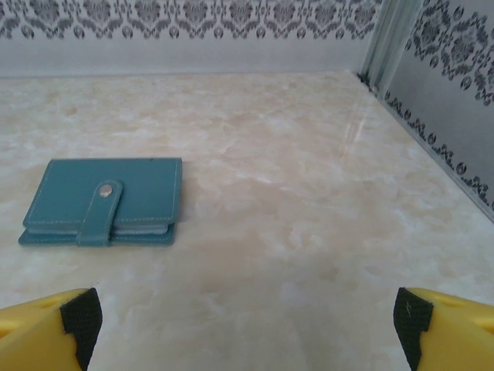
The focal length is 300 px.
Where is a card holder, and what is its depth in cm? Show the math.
Location: (91, 201)
Opposite edges: (33, 203), (179, 201)
Size in the image = √((179 - 33)² + (203 - 201)²) = 146 px
Real size ≈ 10.4 cm
Distance = focal length × real size / size in the image = 300 × 10.4 / 146 = 21.4 cm
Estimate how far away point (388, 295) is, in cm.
20.1
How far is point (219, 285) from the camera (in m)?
0.199
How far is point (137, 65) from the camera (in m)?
0.423
